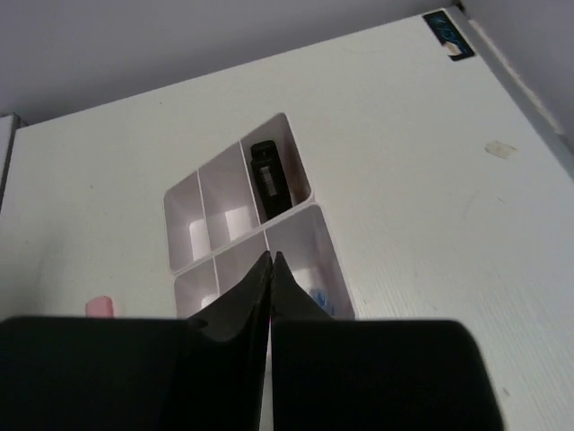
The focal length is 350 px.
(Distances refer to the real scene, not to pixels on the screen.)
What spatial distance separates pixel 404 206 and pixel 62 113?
22.53 inches

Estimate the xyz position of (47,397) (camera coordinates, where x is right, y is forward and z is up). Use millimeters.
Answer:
(-20, 29, -15)

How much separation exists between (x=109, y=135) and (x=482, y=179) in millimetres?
509

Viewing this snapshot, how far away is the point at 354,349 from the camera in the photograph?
0.106 feet

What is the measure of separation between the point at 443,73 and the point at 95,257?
0.514 metres

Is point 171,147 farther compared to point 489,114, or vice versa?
point 171,147

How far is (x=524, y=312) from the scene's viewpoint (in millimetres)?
331

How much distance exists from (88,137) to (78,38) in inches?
5.42

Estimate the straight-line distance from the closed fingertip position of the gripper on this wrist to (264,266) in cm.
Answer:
2.1

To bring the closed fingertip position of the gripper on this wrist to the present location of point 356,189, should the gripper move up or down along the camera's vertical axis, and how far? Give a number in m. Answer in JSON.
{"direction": "up", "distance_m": 0.053}

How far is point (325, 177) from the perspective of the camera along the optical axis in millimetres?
430

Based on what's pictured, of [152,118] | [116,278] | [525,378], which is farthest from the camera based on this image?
[152,118]

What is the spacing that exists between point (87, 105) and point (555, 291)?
69.7 centimetres

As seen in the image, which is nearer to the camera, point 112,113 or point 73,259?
point 73,259

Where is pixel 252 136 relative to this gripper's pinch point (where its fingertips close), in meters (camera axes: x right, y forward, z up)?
(-0.026, 0.179, 0.095)

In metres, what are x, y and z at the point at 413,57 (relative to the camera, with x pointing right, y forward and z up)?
(0.179, 0.497, 0.234)

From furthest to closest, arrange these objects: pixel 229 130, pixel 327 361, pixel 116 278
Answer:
pixel 229 130 → pixel 116 278 → pixel 327 361

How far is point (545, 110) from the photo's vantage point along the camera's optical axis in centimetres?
43.9

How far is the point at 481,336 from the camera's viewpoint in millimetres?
328

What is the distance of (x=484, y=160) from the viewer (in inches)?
16.07

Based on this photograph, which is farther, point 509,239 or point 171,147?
point 171,147

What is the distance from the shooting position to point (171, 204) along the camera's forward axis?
378mm

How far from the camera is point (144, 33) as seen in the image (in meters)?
0.508

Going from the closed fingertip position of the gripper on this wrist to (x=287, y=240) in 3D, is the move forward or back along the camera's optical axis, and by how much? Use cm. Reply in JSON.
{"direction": "forward", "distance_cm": 15.2}

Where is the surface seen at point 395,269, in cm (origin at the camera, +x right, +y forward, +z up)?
(11.4, 36.7, -5.1)

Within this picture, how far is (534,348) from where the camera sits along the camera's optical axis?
31.7 centimetres

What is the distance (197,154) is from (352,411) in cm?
47.7
